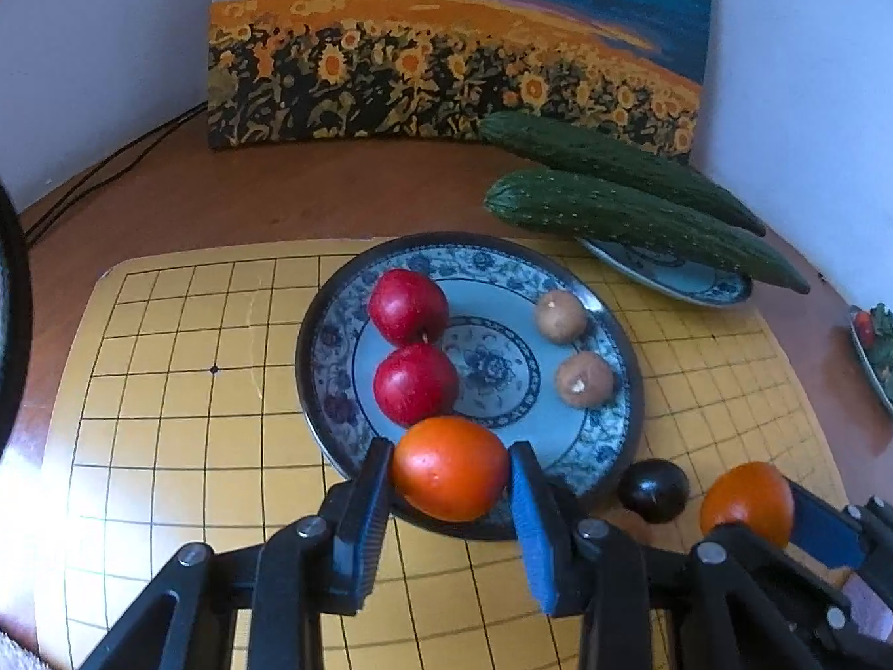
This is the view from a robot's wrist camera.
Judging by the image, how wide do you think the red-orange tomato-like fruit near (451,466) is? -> 32 millimeters.
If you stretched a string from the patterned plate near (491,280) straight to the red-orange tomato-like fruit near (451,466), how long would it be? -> 120 millimeters.
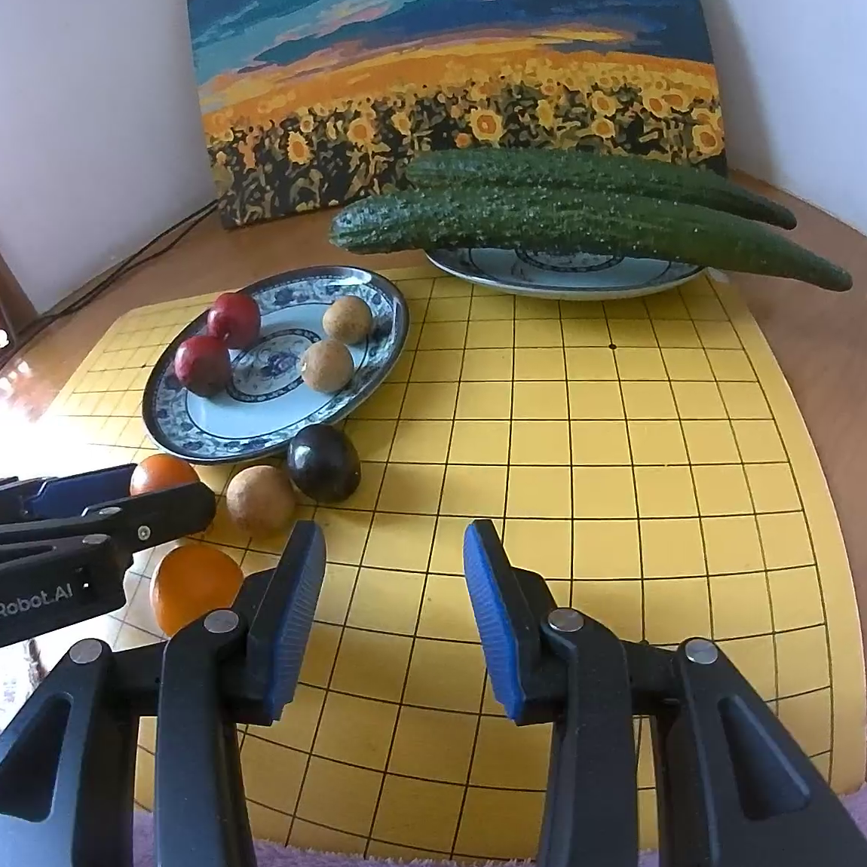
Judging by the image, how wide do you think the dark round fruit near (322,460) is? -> 26 millimeters.
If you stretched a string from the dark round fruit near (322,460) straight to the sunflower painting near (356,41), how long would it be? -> 380 millimeters.
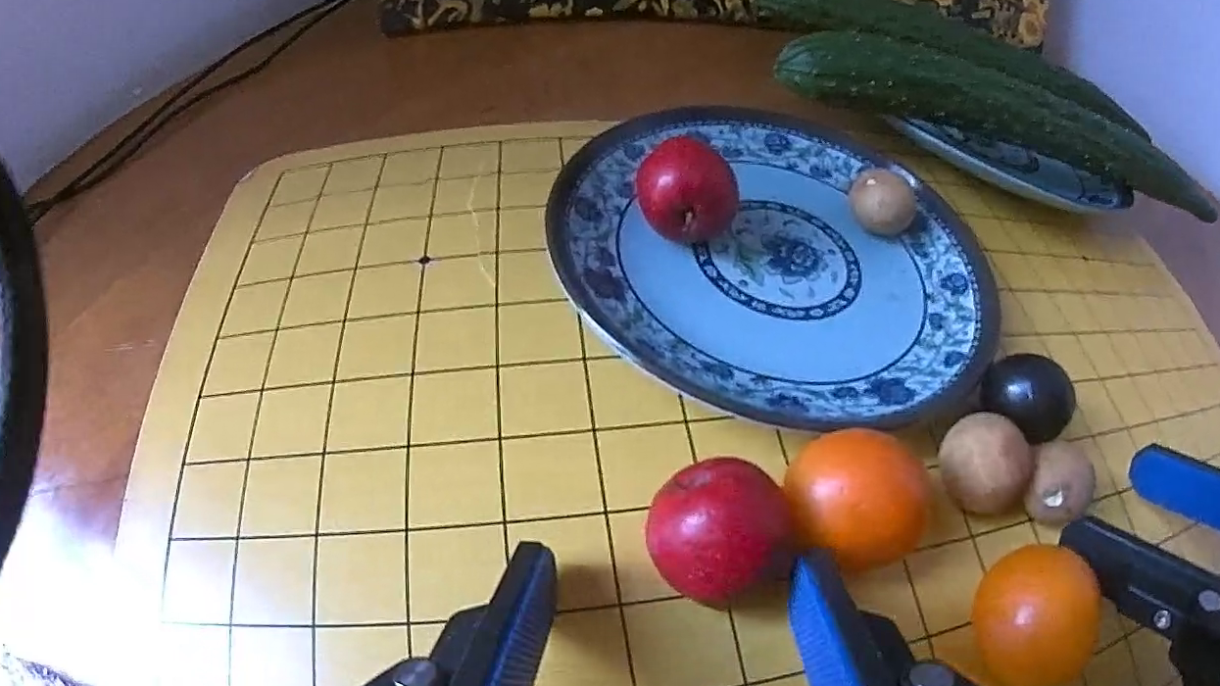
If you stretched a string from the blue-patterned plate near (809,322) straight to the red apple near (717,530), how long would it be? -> 86 millimeters.
